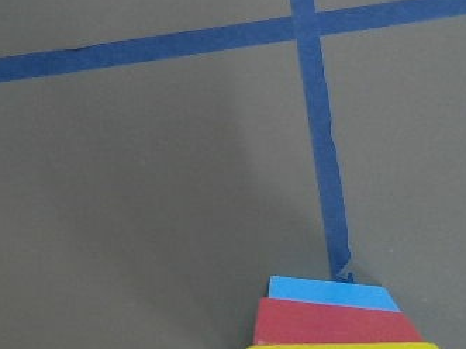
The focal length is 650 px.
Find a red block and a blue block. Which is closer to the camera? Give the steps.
Red block: at (285, 321), depth ~ 20.8 cm
Blue block: at (351, 294), depth ~ 25.9 cm
Depths: 20.8 < 25.9
Answer: red block
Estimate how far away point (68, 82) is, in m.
0.270
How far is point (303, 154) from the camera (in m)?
0.275
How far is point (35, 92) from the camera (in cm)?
26.9
